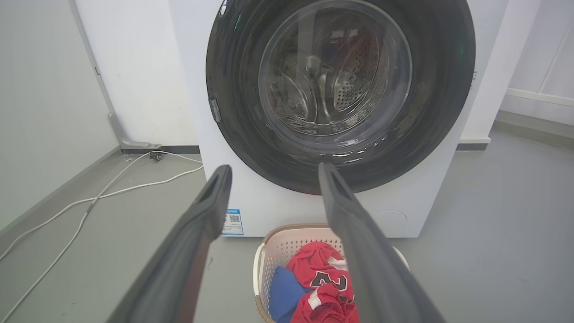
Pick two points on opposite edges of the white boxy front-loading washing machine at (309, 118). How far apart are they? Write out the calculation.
Actual size ≈ 59.7 cm
Endpoints: (193, 118), (466, 118)
Apparent size = 466 - 193 = 273 px
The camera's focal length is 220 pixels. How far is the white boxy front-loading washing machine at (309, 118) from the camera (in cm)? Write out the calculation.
Depth = focal length * actual size / apparent size = 220 * 59.7 / 273 = 48.1 cm
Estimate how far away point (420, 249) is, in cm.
66.0
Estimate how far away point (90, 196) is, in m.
0.926
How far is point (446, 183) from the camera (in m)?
0.921
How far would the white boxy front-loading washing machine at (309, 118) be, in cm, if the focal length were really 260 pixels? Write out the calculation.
Depth = focal length * actual size / apparent size = 260 * 59.7 / 273 = 56.9 cm
